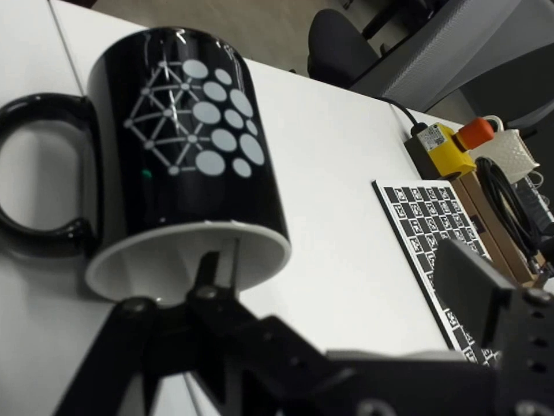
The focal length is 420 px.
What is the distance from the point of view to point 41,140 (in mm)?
195

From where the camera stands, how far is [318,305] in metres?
0.295

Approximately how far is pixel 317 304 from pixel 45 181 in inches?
7.38

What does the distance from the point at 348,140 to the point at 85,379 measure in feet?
1.366

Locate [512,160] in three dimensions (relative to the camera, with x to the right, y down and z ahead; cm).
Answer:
(46.3, -9.4, 85.4)

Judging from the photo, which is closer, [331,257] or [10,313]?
[10,313]

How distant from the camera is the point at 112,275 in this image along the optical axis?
169 mm

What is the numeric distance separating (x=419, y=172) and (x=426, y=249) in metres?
0.166

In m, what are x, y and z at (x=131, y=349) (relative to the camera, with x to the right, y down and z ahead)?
(-0.033, 0.032, 0.095)

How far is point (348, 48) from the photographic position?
1.433 metres

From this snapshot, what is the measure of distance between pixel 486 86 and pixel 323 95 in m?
3.525

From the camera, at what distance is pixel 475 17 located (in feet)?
2.679

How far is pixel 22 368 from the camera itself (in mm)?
149

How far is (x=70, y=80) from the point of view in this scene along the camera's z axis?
224mm

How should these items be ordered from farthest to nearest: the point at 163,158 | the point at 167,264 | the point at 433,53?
1. the point at 433,53
2. the point at 167,264
3. the point at 163,158

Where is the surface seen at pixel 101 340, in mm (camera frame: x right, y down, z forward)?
(-41, 31, 98)

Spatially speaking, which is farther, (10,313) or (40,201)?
(40,201)

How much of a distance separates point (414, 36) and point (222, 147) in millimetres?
735

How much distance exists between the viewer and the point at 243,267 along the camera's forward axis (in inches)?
7.39

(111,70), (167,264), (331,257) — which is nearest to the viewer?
(111,70)

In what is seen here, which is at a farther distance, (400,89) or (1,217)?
(400,89)

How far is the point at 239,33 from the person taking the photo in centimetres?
171.2

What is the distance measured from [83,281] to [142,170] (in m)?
0.067
